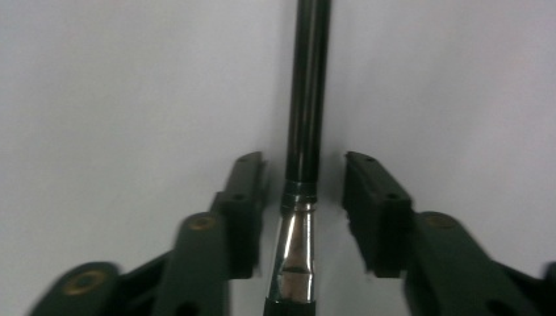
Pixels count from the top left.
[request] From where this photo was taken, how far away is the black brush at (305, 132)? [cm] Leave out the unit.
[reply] 8.3
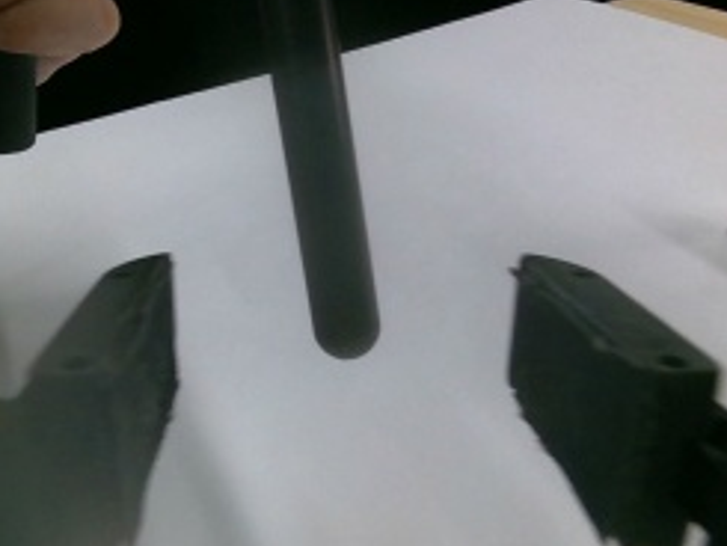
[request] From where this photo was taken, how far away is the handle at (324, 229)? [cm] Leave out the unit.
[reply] 10.2
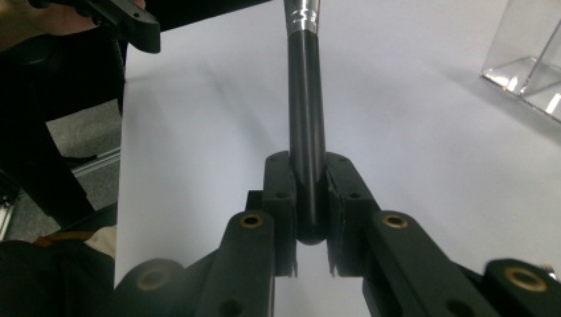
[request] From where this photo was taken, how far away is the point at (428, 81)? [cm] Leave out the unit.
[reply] 26.6
